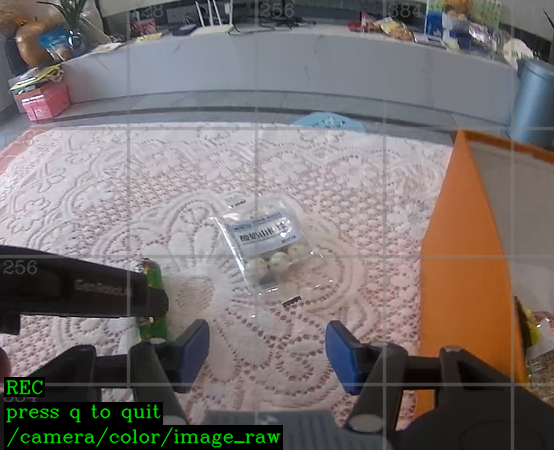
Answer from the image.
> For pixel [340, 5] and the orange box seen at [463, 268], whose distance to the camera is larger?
pixel [340, 5]
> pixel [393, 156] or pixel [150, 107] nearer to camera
pixel [393, 156]
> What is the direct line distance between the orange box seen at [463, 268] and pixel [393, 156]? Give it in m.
0.25
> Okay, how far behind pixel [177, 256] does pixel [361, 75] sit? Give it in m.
1.14
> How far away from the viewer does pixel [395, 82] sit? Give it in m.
1.40
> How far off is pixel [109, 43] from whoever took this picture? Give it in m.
1.64
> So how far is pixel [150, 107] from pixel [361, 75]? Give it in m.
1.04
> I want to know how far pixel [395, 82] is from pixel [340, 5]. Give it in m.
0.52
